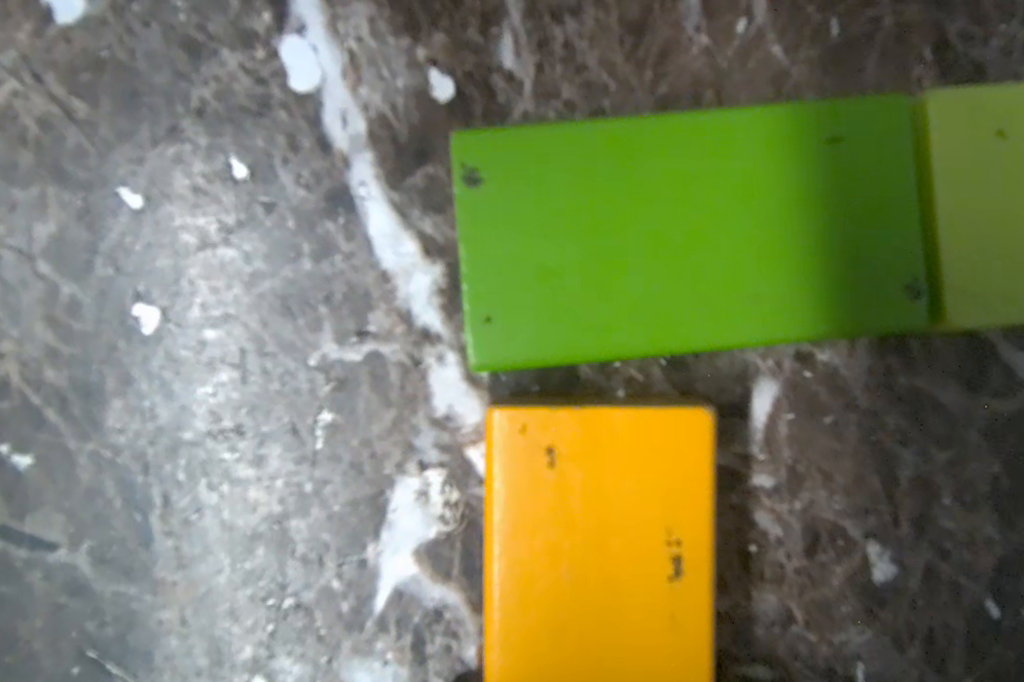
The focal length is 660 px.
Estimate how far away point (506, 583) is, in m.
0.082
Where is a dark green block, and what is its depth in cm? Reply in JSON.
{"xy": [723, 228], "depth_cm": 8.5}
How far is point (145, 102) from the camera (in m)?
0.096
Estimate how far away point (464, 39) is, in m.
0.098
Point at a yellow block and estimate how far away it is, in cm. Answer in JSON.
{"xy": [600, 479], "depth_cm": 8.2}
